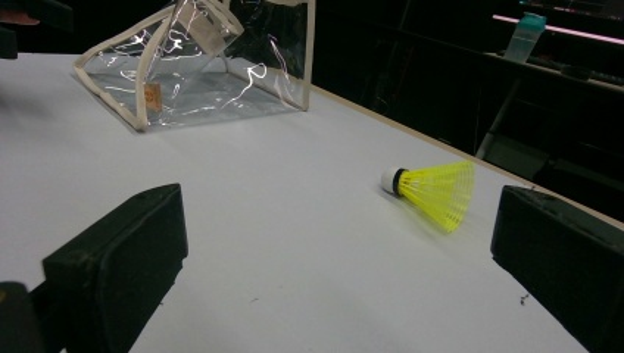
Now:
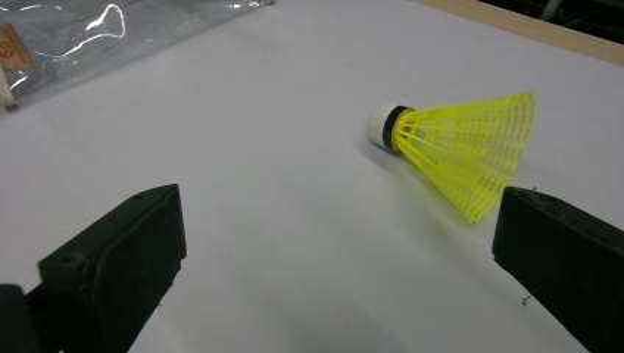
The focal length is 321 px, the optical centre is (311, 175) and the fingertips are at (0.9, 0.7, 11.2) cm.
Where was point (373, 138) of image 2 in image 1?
[385, 187]
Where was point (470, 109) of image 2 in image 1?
[440, 172]
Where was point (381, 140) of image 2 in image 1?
[391, 187]
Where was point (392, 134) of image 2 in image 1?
[398, 184]
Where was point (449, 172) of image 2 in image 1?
[432, 206]
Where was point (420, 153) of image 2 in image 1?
[414, 195]
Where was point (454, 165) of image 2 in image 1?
[434, 203]
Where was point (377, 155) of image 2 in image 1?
[387, 196]
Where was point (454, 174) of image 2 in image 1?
[435, 207]
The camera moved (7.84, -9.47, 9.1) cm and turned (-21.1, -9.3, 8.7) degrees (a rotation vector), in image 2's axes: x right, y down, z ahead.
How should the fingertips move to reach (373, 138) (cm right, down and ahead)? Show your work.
Match in image 1: (385, 187)
Lens distortion: small
Without the rotation = (385, 187) rotated by (21.1, 9.3, -8.7) degrees = (441, 45)
Disparity in y = 45 - 138 = -93 px
Pixels from centre = 45 - 175 = -130 px
Depth = (focal length * move down - pixels from centre * move ahead) / disparity = (321 * (-9.47) - (-130) * 9.1) / (-93) = (-3039.87 - (-1183)) / (-93) = -1856.87 / (-93) = 20.0 cm
Right of the camera = (x - centre x) * depth / focal length = (373 - 311) * 20.0 / 321 = 3.9 cm
Down from the camera = (y - centre y) * depth / focal length = (138 - 175) * 20.0 / 321 = -2.3 cm
Offset = (right, down, depth) - fingertips = (3.9, -2.3, 20.0) - (0.9, 0.7, 11.2) = (3.0, -3.0, 8.8) cm
Would the fingertips close on that exact spot? no
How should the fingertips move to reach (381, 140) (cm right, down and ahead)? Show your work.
Match in image 1: (391, 187)
Lens distortion: small
Without the rotation = (391, 187) rotated by (21.1, 9.3, -8.7) degrees = (448, 43)
Disparity in y = 43 - 140 = -97 px
Pixels from centre = 43 - 175 = -132 px
Depth = (focal length * move down - pixels from centre * move ahead) / disparity = (321 * (-9.47) - (-132) * 9.1) / (-97) = (-3039.87 - (-1201.2)) / (-97) = -1838.67 / (-97) = 19.0 cm
Right of the camera = (x - centre x) * depth / focal length = (381 - 311) * 19.0 / 321 = 4.1 cm
Down from the camera = (y - centre y) * depth / focal length = (140 - 175) * 19.0 / 321 = -2.1 cm
Offset = (right, down, depth) - fingertips = (4.1, -2.1, 19.0) - (0.9, 0.7, 11.2) = (3.2, -2.8, 7.8) cm
Would the fingertips close on that exact spot? no
